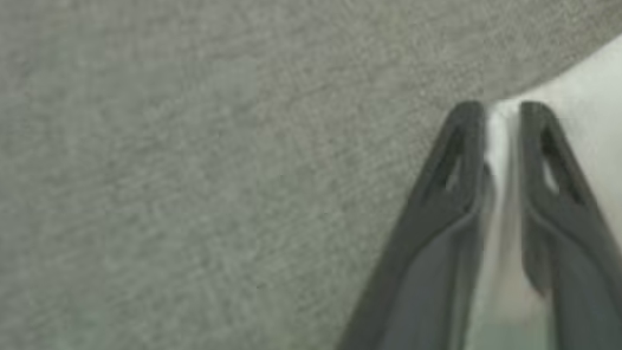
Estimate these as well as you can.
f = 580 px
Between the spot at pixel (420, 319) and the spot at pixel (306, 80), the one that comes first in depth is the spot at pixel (420, 319).
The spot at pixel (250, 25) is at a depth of 119 millimetres.
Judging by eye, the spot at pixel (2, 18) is 132 millimetres from the camera.
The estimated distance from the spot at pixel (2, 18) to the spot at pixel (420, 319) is 110 millimetres.
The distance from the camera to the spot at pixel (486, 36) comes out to 108 millimetres.
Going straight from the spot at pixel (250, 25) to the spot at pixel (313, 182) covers 35 millimetres.
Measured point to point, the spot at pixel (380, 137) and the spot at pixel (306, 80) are 18 millimetres apart.
